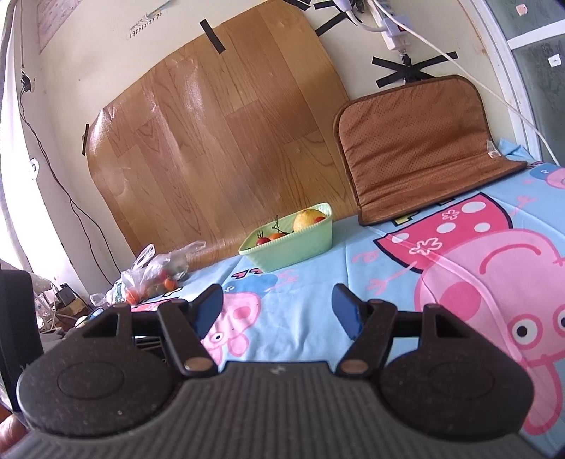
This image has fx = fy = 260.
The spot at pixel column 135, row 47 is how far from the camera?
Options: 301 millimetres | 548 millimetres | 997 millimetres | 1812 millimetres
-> 548 millimetres
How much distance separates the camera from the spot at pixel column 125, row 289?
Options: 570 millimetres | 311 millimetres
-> 570 millimetres
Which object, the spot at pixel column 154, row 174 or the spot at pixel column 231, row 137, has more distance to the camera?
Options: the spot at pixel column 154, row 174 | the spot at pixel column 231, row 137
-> the spot at pixel column 154, row 174
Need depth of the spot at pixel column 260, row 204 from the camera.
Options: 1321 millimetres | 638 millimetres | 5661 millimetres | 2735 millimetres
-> 638 millimetres
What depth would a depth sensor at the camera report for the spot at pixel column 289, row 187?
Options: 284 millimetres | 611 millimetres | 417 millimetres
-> 611 millimetres
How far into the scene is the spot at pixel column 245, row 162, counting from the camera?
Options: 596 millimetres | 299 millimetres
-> 596 millimetres
